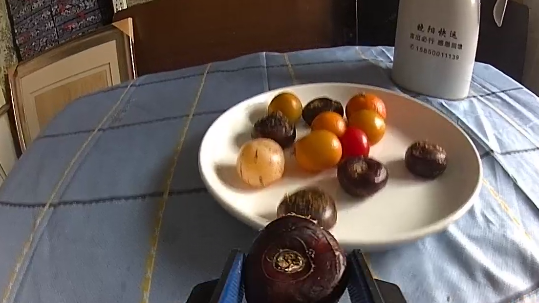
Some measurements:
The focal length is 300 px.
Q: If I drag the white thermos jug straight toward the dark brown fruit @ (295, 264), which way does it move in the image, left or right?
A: Left
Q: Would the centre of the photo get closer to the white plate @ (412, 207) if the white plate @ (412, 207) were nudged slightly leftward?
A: Yes
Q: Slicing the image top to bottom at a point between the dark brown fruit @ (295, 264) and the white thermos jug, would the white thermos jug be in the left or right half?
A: Right
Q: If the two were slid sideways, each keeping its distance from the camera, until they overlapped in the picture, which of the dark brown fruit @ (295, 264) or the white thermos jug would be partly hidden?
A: The white thermos jug
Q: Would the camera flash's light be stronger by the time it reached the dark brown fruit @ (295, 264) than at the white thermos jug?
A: Yes
